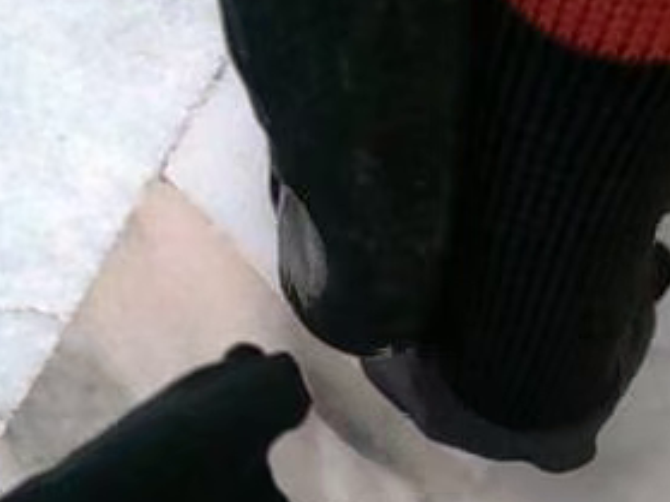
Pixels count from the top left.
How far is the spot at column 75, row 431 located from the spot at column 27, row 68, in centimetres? Roughly 25.3 cm.
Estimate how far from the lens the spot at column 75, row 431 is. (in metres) Roughly 0.690 m.
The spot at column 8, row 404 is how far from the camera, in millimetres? Roughly 700 mm.
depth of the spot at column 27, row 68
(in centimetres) Roughly 69.2 cm.
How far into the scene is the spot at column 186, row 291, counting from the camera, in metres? Roughly 0.678 m.
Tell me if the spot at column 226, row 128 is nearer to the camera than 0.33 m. No.
